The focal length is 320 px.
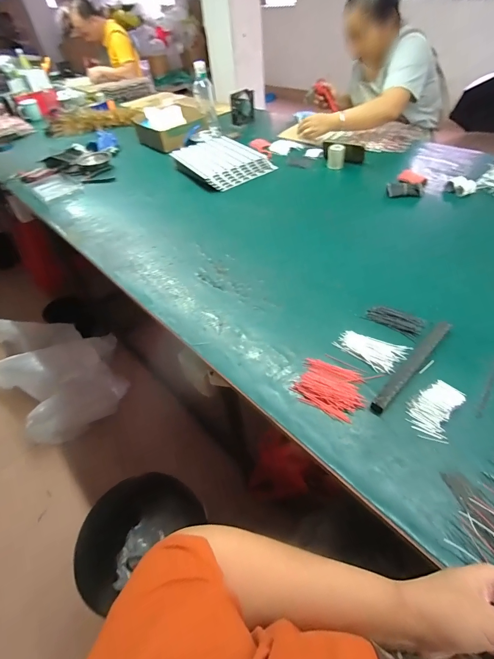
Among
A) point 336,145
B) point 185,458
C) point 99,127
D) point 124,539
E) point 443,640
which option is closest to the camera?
point 443,640

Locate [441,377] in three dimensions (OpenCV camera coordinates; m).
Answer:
(0.328, 0.081, 0.546)

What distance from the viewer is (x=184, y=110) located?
1.514 meters

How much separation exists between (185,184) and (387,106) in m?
0.804

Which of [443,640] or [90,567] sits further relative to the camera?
[90,567]

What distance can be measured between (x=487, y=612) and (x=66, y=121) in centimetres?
239.8

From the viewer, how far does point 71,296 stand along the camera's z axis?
1.597 meters

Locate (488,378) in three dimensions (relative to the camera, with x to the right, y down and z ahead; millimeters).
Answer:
(404, 83, 544)

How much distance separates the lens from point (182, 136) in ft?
4.630

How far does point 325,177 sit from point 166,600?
124.4 cm

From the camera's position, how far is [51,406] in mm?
1311

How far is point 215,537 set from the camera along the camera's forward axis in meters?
0.346

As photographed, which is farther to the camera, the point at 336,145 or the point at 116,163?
the point at 116,163

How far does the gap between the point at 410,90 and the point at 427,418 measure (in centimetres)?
130.8

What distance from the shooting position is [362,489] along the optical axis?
440 millimetres

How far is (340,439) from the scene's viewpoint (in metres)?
0.485

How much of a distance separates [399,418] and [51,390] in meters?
1.313

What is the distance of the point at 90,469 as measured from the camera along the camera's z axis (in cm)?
131.8

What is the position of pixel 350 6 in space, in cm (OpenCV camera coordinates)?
(39.3, -122.7, 123.3)

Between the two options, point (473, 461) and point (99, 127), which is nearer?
point (473, 461)

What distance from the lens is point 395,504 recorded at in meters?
0.429

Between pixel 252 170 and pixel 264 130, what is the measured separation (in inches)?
29.59

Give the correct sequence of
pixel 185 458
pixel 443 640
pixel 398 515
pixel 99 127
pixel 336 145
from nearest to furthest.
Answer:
pixel 443 640
pixel 398 515
pixel 336 145
pixel 185 458
pixel 99 127
